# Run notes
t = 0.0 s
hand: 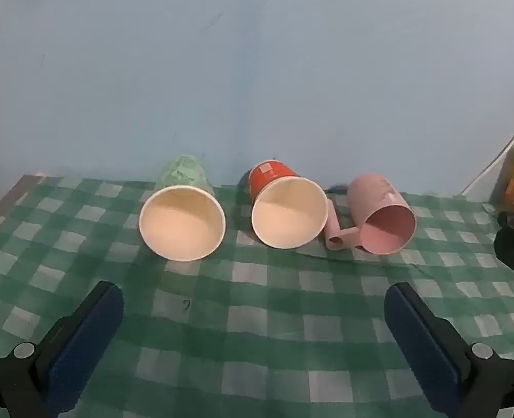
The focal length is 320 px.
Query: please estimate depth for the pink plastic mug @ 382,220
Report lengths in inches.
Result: 15.6 inches
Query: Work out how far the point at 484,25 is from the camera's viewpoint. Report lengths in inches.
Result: 13.2 inches
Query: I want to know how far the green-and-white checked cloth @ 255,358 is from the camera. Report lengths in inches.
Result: 9.4 inches
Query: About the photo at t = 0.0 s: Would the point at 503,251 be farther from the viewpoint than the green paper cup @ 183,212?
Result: no
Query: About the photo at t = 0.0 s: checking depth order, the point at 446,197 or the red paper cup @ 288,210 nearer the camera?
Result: the red paper cup @ 288,210
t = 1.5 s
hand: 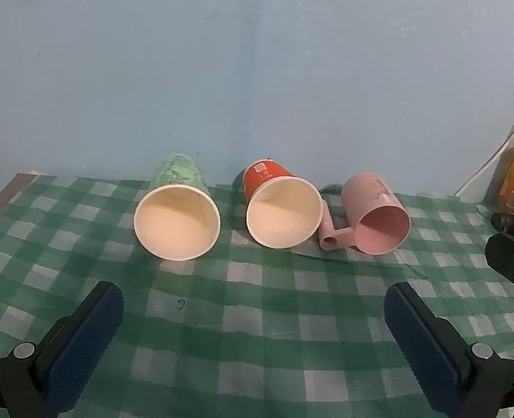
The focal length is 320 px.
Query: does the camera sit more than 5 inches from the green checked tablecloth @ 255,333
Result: yes
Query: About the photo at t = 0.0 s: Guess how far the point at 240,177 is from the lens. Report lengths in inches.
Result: 18.3 inches
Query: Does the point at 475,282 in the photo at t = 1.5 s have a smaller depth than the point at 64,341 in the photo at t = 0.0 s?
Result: no
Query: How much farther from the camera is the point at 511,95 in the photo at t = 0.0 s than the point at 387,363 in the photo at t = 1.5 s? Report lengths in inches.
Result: 6.3 inches
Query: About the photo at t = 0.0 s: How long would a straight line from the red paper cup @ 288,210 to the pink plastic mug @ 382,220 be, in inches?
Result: 5.2 inches
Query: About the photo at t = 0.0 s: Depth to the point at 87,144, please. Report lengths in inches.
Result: 16.2 inches
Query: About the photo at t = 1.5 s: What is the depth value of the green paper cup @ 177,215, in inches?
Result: 14.2 inches
